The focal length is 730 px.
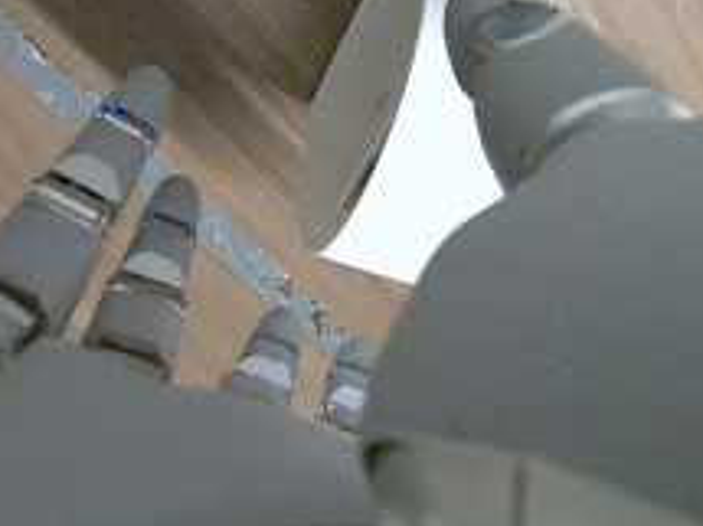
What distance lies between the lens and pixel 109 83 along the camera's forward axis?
24.7 centimetres

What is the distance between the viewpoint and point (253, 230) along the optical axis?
30.0cm

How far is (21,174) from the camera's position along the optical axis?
0.911 feet

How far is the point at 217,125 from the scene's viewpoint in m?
0.261

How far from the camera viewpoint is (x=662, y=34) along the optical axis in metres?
0.235

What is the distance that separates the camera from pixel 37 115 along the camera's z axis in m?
0.257

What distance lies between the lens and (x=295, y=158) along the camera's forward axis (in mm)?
272

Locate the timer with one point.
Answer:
(390, 112)

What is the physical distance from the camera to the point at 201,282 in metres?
0.325
